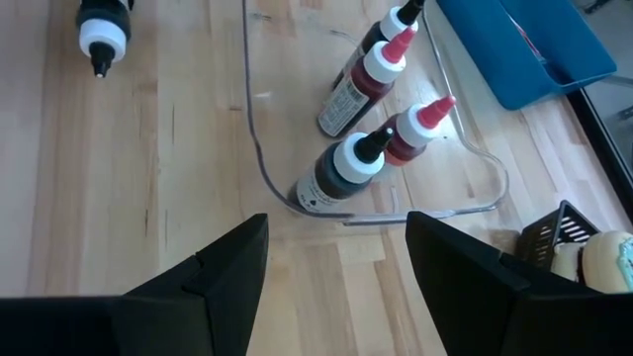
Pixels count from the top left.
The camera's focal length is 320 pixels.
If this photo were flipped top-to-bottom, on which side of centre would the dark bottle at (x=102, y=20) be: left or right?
left
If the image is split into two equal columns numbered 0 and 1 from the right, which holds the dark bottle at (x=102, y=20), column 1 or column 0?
column 1
